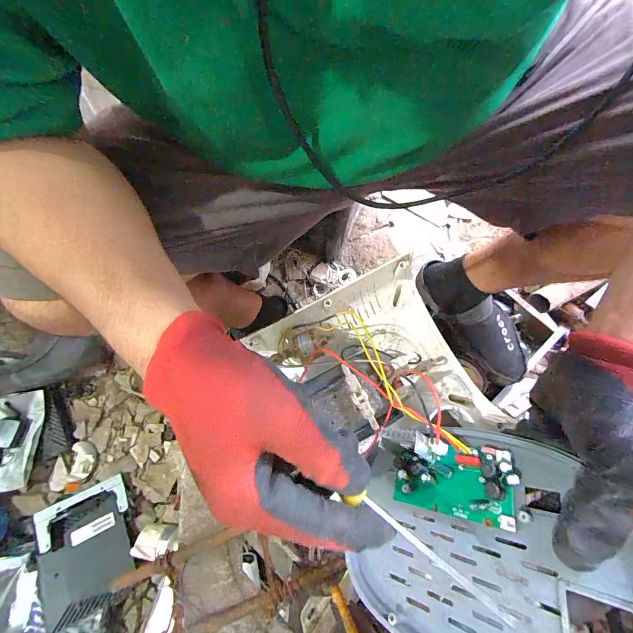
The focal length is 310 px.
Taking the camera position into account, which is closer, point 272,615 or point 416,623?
point 416,623

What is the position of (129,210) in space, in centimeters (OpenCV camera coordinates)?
(-14.6, -8.3, 23.8)

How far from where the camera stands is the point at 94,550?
0.619m

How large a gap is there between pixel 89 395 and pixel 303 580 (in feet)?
2.177

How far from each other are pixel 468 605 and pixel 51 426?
84.6cm

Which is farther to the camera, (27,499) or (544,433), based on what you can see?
(27,499)

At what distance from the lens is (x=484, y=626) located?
197 millimetres

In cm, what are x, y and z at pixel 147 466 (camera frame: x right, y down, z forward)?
(-38.9, 34.4, 70.5)

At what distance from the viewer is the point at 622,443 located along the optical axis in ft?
0.553

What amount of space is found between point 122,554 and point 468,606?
716 millimetres

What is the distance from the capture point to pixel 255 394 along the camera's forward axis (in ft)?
0.518

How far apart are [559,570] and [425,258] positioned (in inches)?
26.54

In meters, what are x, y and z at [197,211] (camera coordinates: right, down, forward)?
(-0.118, -0.105, 0.304)

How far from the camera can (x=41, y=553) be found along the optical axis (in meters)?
0.590

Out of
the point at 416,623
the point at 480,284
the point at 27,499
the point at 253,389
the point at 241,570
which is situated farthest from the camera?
the point at 27,499

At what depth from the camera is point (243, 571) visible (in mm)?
344

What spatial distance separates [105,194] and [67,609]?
786 millimetres

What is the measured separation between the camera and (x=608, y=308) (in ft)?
0.708

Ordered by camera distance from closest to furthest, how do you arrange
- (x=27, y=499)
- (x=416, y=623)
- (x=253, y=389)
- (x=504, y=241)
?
(x=253, y=389) → (x=416, y=623) → (x=504, y=241) → (x=27, y=499)

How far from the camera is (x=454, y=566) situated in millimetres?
220

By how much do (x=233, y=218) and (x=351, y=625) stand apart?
38.5 cm

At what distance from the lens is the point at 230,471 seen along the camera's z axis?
15.3 centimetres

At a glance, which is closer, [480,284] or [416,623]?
[416,623]
